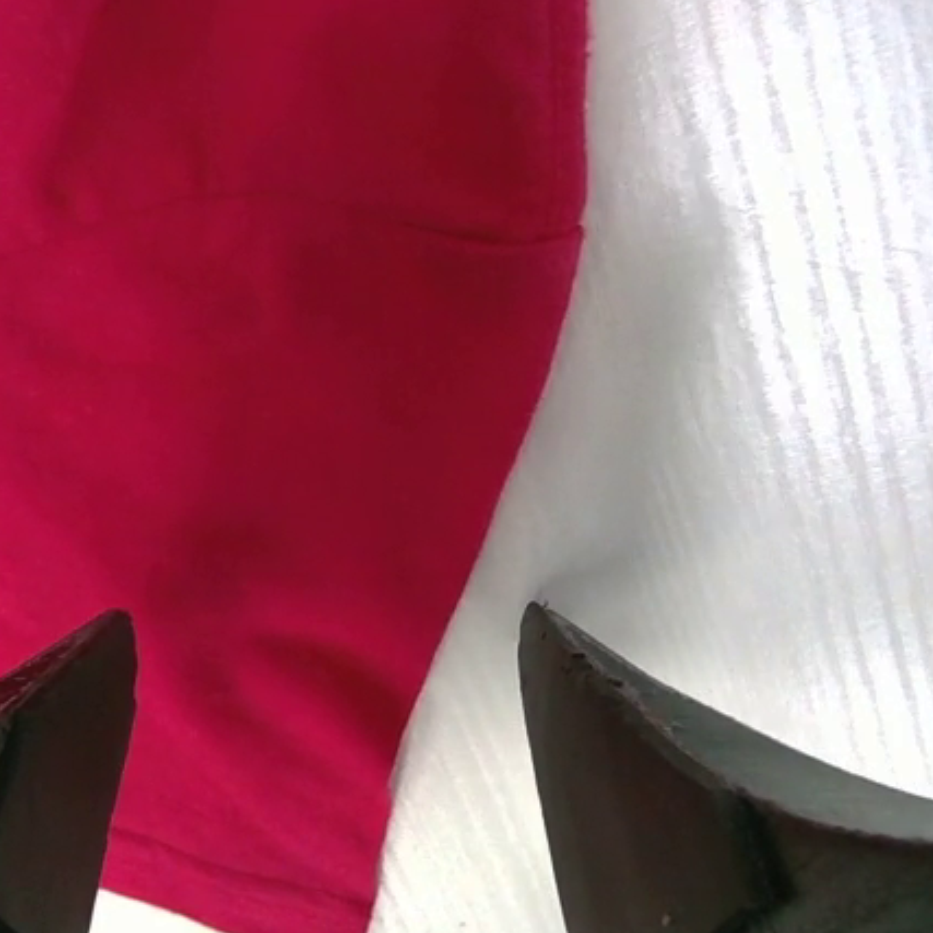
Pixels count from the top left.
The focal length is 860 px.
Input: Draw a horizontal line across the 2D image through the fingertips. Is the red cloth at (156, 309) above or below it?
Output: above
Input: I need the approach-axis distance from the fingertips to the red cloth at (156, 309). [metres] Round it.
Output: 0.03m
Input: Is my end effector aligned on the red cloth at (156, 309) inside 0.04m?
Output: nope
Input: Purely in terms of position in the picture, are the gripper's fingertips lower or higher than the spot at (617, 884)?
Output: higher
